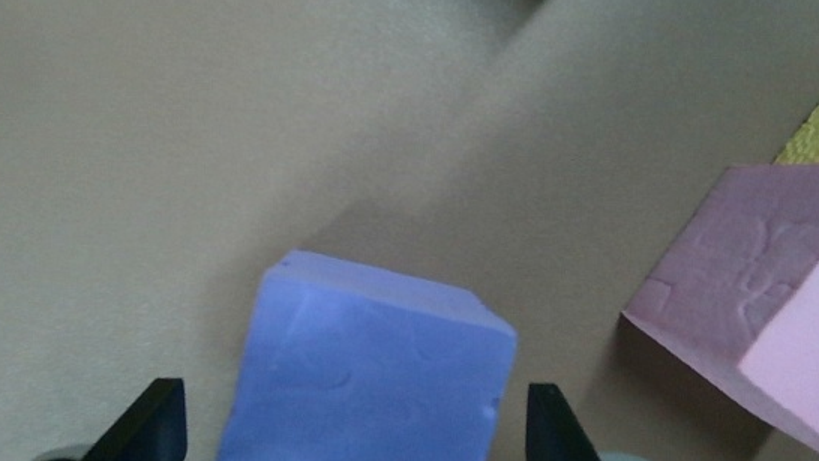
To give the pink block at [756, 298] more sideways clearance from the lilac block at [356, 437], which way should the pink block at [756, 298] be slid in the image, left or right?
right
To tow the lilac block at [356, 437] over to the pink block at [756, 298], which way should the robot drag it, right or left?
right
